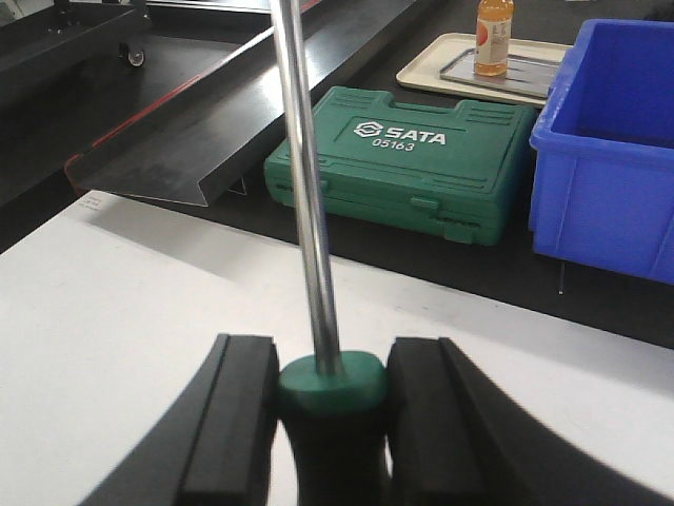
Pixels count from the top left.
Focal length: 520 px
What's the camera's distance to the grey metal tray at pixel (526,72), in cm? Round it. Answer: ~100 cm
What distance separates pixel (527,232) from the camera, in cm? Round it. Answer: ~67 cm
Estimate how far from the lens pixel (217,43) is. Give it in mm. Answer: ~1620 mm
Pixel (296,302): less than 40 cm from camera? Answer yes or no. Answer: No
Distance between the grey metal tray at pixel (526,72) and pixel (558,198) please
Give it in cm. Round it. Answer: ~51 cm
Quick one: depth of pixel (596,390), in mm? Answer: ~541 mm
